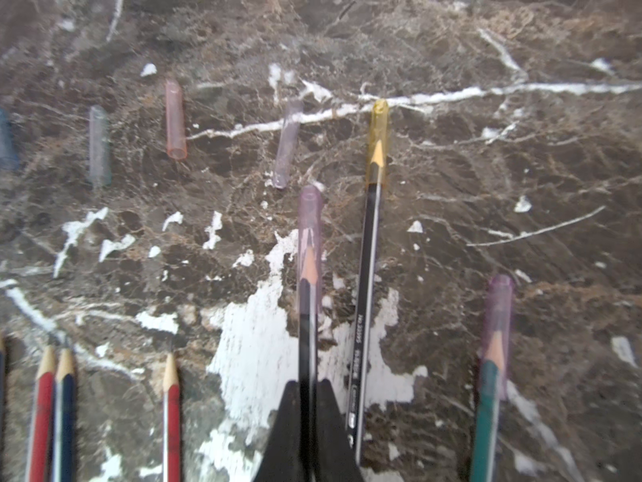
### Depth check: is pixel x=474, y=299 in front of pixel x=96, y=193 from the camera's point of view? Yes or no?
yes

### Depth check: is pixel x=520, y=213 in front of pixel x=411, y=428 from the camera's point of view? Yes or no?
no

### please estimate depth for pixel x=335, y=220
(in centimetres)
14.0 centimeters

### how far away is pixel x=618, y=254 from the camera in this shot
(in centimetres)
13.2 centimeters

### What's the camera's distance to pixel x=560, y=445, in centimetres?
11.5 centimeters

